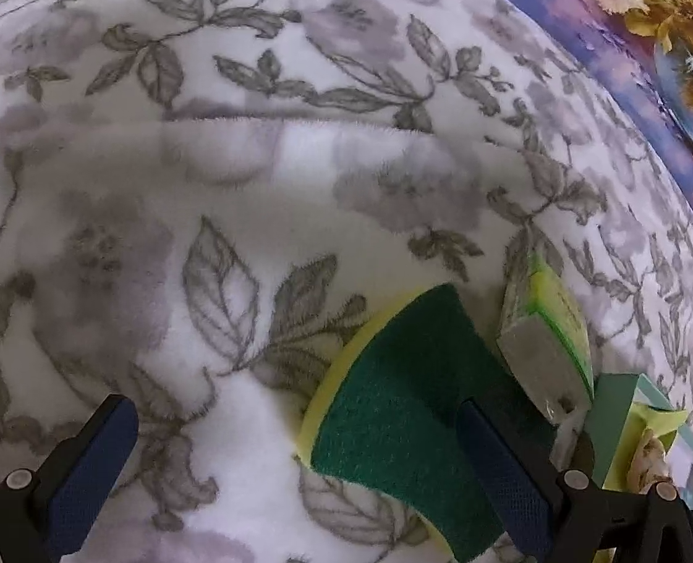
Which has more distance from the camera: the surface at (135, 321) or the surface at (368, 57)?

the surface at (368, 57)

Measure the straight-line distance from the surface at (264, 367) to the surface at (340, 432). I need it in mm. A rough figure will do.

39mm

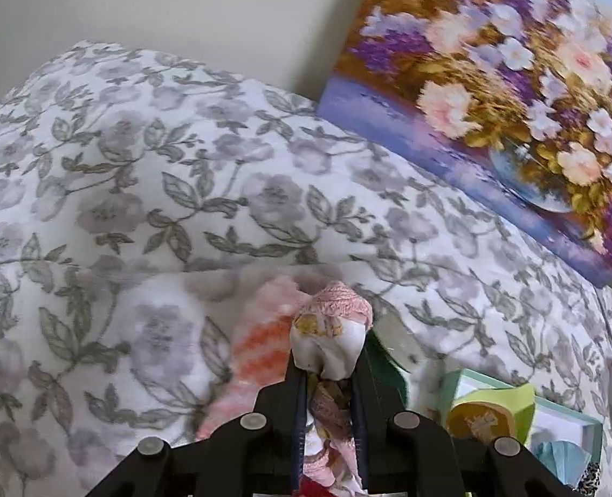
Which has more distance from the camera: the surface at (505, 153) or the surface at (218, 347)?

the surface at (505, 153)

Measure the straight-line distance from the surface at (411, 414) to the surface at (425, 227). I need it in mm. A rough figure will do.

324mm

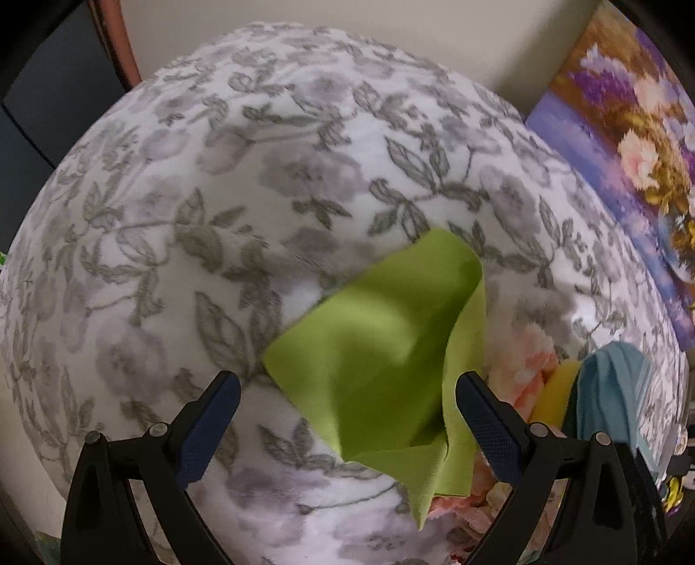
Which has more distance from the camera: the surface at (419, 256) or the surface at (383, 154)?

the surface at (383, 154)

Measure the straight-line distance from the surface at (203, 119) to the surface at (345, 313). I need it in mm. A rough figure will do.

228mm

